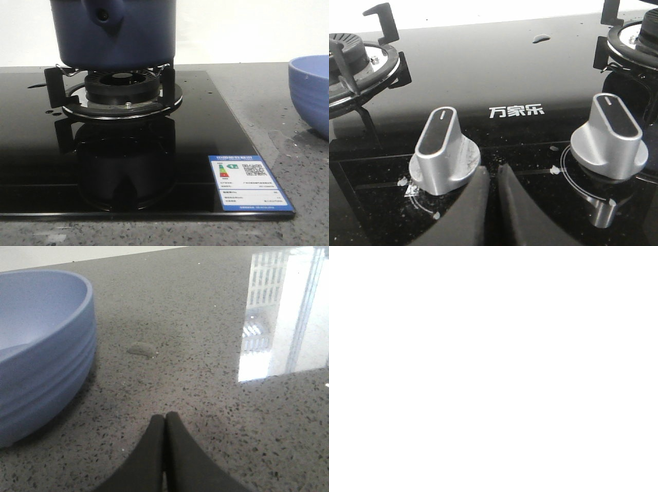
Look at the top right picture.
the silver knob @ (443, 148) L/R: left
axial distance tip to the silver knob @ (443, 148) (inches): 1.0
